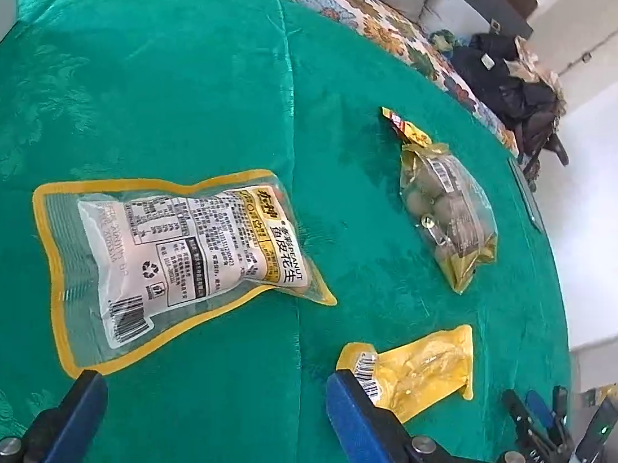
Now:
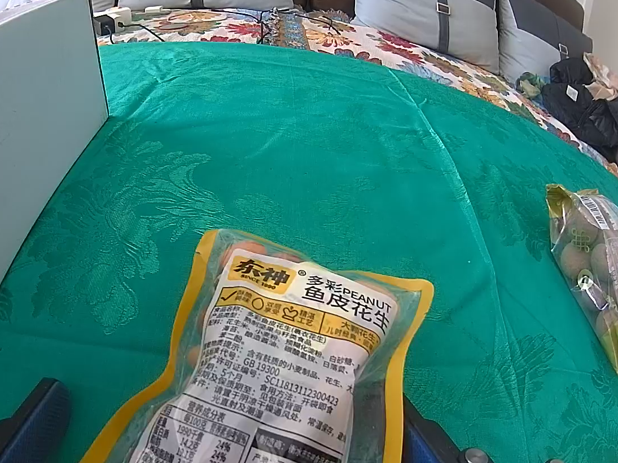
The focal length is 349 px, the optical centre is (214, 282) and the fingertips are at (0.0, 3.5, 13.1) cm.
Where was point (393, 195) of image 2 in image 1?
[227, 101]
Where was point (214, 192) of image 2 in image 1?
[87, 86]
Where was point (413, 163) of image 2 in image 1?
[256, 79]
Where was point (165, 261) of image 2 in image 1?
[45, 134]
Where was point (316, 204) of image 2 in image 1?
[161, 102]
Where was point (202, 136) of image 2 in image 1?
[88, 42]
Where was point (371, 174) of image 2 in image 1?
[215, 84]
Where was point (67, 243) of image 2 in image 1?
out of view
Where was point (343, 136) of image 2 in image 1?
[203, 51]
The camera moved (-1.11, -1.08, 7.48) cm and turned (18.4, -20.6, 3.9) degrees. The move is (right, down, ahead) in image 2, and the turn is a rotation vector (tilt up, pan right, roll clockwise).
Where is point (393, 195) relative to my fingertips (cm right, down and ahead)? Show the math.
Same point in image 1: (227, 101)
Lens distortion: too large to triangulate
Depth: about 17.4 cm
Right of the camera: about 10.1 cm
Down from the camera: about -4.9 cm
From the fingertips = (right, down, depth) - fingertips = (10.1, -4.9, 17.4) - (0.0, 3.5, 13.1) = (10.1, -8.4, 4.3) cm
Is that point where the fingertips would close? no
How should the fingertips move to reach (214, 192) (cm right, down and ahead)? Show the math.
Same point in image 1: (87, 86)
Lens distortion: too large to triangulate
Depth: about 17.3 cm
Right of the camera = (x - centre x) * depth / focal length = (214 - 214) * 17.3 / 349 = 0.0 cm
Down from the camera = (y - centre y) * depth / focal length = (192 - 282) * 17.3 / 349 = -4.5 cm
From the fingertips = (right, down, depth) - fingertips = (0.0, -4.5, 17.3) - (0.0, 3.5, 13.1) = (0.0, -8.0, 4.2) cm
Is that point where the fingertips would close? no
